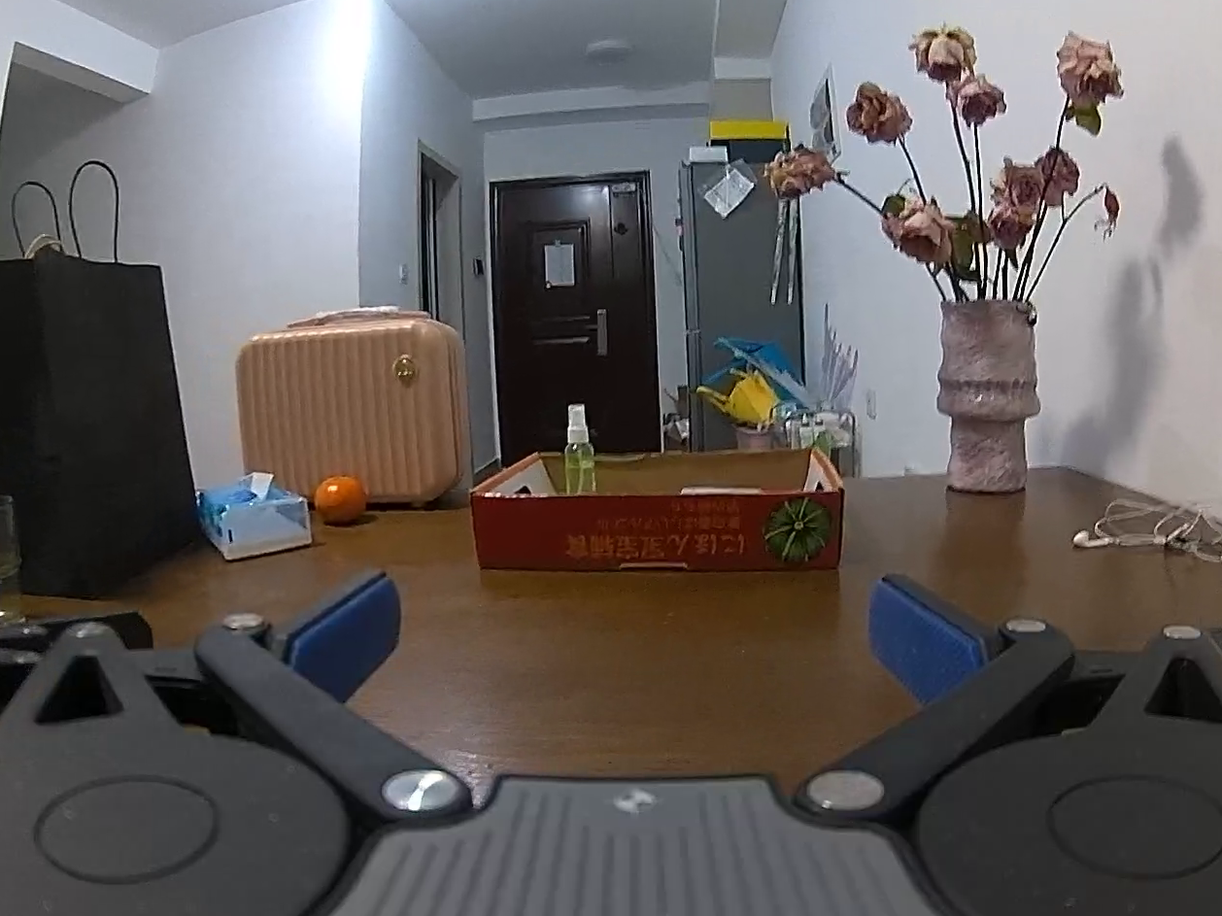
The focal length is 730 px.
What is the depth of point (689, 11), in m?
3.561
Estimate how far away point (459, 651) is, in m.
0.464
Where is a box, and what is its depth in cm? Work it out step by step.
Location: (692, 512)
Edge pixels: (472, 515), (842, 509)
Apparent size = √((842 − 472)² + (515 − 509)²) = 370 px
Physical size ≈ 32.4 cm
Depth = focal length × physical size ÷ apparent size = 730 × 32.4 ÷ 370 = 63.9 cm
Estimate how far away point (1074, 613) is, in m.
0.442
